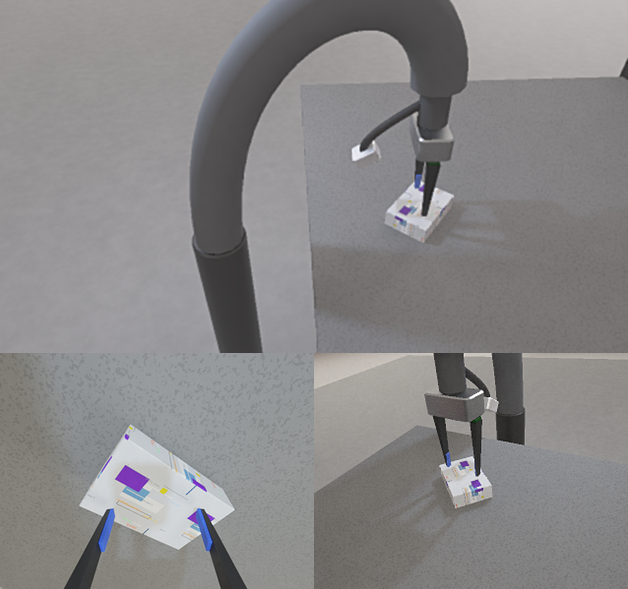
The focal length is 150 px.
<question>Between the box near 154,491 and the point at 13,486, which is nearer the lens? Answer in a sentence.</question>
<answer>That would be the box near 154,491.</answer>
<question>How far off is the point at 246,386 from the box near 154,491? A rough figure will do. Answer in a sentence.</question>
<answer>That's roughly 10 cm.</answer>
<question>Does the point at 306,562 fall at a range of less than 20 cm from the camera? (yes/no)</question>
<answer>No</answer>
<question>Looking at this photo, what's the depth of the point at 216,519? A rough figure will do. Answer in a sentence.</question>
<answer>I'd say 14 cm.</answer>
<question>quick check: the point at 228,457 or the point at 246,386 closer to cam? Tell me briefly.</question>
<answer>The point at 246,386.</answer>
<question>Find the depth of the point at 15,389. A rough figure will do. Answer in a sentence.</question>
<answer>I'd estimate 11 cm.</answer>
